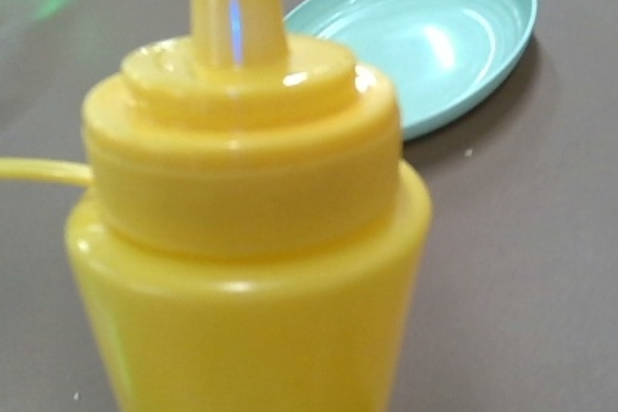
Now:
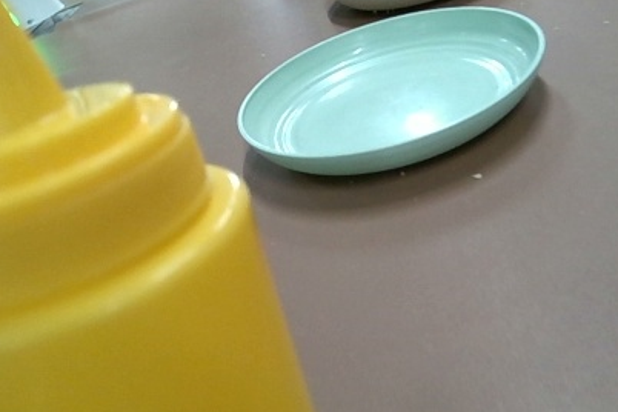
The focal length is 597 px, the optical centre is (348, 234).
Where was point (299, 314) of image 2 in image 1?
hidden
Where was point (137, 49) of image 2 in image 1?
out of view
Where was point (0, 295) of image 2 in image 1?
moved
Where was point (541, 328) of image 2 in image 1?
[513, 311]
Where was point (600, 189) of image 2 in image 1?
[575, 172]
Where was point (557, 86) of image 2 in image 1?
[549, 46]
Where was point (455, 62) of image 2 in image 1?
[454, 13]
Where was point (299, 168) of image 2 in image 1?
hidden
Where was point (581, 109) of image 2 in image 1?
[568, 78]
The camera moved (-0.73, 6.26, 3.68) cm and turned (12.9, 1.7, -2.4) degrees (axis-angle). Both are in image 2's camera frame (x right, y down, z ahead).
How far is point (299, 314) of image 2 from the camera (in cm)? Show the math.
Same point in image 1: hidden, so can't triangulate
Depth by eye ≈ 26.4 cm
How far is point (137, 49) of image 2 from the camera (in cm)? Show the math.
Same point in image 1: out of view, so can't triangulate
Depth by eye ≈ 71.3 cm
